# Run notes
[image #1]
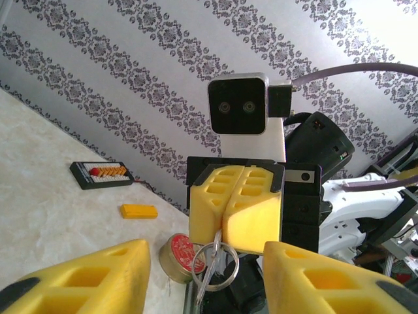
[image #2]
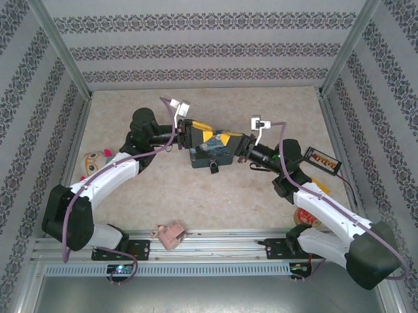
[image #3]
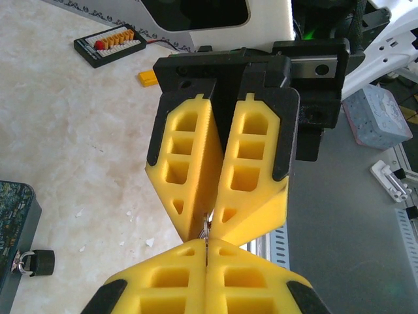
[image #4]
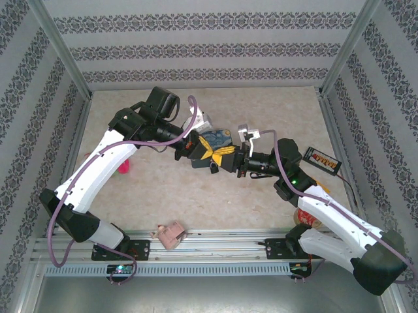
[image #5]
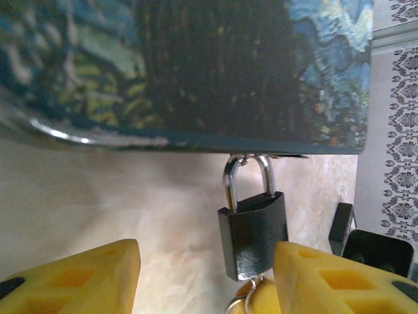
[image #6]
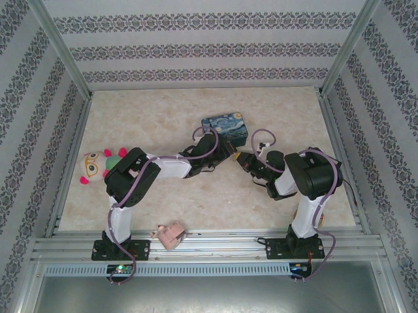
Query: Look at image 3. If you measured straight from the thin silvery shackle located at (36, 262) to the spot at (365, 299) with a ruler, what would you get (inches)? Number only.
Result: 22.4
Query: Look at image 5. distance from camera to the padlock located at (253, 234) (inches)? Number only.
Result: 3.9
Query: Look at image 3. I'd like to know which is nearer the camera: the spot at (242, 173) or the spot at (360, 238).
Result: spot at (242, 173)
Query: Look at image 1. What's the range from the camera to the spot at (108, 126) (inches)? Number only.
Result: 27.9
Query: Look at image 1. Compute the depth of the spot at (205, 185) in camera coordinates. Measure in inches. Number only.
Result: 5.9
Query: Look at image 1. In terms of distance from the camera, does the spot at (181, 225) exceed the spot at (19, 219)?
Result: yes
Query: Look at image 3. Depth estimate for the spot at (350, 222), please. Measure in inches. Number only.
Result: 22.5
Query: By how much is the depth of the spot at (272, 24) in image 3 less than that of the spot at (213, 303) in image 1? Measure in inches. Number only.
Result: 14.7
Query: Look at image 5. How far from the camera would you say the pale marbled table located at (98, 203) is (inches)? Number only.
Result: 4.2
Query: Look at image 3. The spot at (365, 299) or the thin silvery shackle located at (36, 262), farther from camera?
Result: spot at (365, 299)
